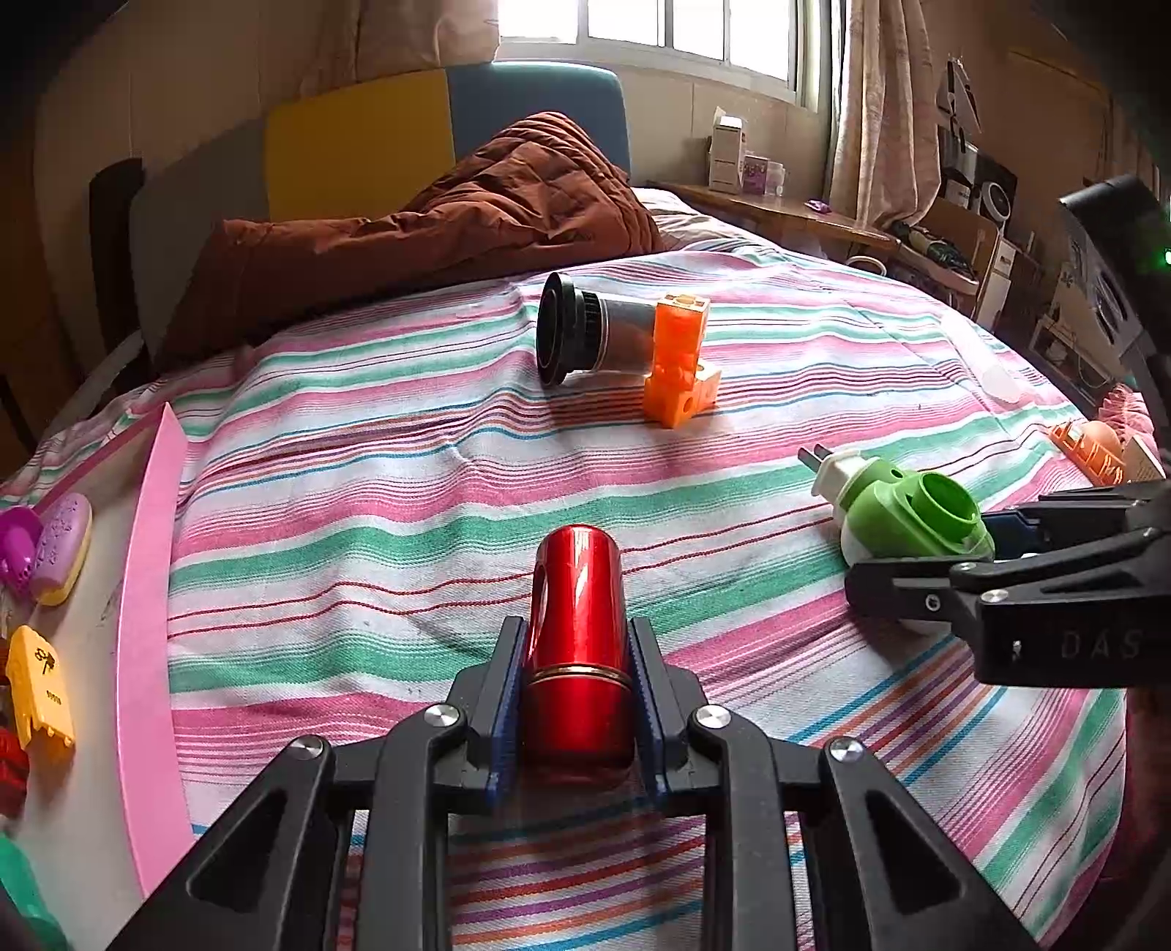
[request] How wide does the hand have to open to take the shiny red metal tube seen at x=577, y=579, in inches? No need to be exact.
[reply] Just about 1 in.
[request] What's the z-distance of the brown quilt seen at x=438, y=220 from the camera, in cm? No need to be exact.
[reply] Depth: 30 cm.
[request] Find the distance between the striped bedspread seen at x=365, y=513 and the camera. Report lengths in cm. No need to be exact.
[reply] About 16 cm from the camera.
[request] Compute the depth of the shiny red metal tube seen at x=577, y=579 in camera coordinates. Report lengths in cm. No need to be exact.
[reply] I'd estimate 12 cm.
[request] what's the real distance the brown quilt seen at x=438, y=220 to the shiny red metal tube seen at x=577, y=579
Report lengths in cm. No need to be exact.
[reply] Just about 34 cm.
